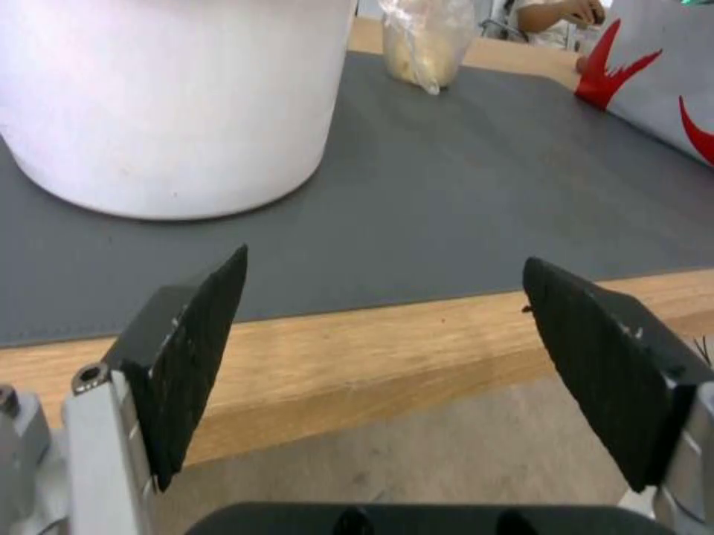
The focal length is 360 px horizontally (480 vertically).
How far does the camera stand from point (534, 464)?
997 mm

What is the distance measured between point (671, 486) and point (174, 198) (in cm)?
20.0

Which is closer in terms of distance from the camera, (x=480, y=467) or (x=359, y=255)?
(x=359, y=255)

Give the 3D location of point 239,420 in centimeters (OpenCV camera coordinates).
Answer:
(-4.2, 4.2, 13.1)

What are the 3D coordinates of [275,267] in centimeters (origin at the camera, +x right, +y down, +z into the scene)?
(-4.0, 0.0, 18.1)

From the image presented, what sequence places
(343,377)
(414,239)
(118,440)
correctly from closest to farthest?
(118,440) < (343,377) < (414,239)

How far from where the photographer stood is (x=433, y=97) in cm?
42.1

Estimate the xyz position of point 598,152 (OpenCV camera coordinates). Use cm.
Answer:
(26.8, -9.5, 39.4)

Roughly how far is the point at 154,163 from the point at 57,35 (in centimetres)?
4.8

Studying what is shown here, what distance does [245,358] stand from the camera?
14.3 cm

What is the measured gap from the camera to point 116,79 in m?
0.146

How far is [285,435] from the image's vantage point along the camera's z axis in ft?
0.468

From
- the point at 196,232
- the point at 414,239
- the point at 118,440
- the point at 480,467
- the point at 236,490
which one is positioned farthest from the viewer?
the point at 480,467

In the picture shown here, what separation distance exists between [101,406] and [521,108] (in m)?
0.502

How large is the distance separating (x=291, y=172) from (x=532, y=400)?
114.7cm

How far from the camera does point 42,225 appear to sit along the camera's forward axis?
0.560 feet

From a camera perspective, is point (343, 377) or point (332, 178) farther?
point (332, 178)

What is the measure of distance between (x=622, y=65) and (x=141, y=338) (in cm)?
61.0

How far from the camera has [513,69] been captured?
0.626 m

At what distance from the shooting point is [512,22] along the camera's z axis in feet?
6.494

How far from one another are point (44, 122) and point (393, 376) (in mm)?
174

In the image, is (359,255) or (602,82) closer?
(359,255)

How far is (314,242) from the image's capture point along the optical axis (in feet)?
0.652
